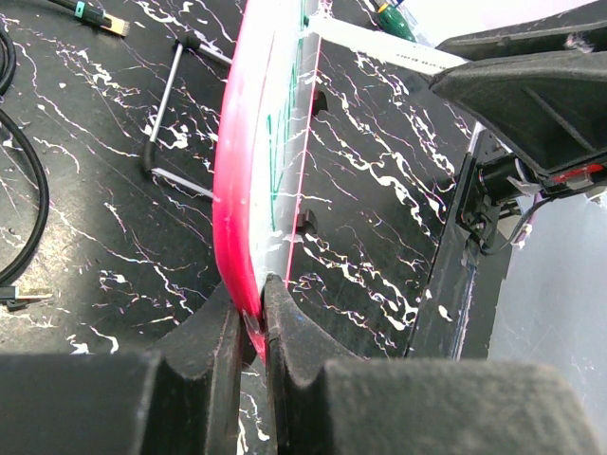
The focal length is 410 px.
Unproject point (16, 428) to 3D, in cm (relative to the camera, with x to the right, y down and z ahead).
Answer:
(-2.1, 1.5, 2.7)

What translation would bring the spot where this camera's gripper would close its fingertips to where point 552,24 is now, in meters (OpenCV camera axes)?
(0.121, -0.103, 0.033)

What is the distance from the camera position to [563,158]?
21.3 cm

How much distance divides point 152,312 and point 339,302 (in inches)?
7.36

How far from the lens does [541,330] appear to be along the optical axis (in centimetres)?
62.0

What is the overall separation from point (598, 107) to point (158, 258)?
28.1cm

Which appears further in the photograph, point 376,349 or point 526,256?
point 526,256

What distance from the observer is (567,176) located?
219mm

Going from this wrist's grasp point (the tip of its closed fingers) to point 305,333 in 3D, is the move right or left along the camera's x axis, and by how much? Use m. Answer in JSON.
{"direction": "right", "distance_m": 0.019}

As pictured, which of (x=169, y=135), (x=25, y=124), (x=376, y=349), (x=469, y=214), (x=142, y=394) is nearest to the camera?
(x=142, y=394)

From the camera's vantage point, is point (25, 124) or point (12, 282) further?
point (25, 124)

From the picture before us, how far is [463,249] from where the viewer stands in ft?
1.839

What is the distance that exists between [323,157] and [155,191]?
19.8cm

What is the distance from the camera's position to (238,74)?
0.277 ft

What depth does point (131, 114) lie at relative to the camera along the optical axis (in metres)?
0.329

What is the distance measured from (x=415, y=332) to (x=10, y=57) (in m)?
0.456

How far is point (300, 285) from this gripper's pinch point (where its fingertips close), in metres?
0.245

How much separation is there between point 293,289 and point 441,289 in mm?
217

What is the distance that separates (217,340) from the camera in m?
0.082

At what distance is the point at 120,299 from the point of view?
28.8 cm

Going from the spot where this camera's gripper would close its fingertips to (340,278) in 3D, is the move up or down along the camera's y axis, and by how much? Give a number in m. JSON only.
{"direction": "down", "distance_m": 0.032}

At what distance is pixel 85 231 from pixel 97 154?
63 millimetres

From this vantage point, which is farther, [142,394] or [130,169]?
[130,169]

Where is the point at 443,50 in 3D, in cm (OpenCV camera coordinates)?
(6.1, -7.8, 18.9)

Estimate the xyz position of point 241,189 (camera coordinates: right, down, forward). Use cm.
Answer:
(-1.3, -0.8, 8.7)

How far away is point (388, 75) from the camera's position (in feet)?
1.868

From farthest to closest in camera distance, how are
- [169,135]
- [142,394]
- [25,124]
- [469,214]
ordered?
[469,214] > [169,135] > [25,124] > [142,394]
